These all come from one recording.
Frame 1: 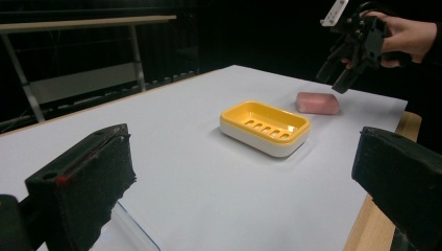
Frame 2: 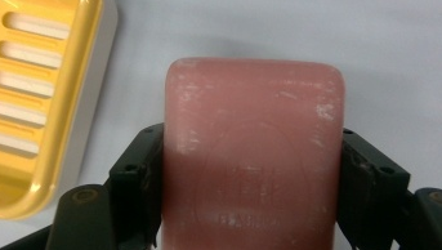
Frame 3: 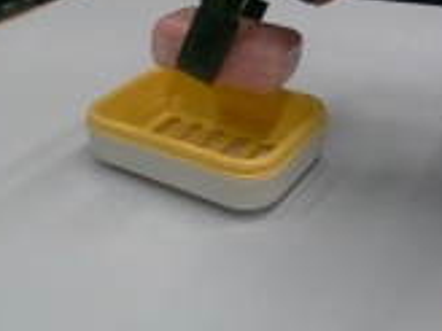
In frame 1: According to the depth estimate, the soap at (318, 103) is forty-five centimetres from the camera.
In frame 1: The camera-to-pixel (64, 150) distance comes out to thirty-five centimetres.
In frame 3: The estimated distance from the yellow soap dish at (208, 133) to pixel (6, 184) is thirteen centimetres.
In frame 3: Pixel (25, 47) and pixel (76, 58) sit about six centimetres from each other.
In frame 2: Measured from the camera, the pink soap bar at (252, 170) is seven centimetres away.
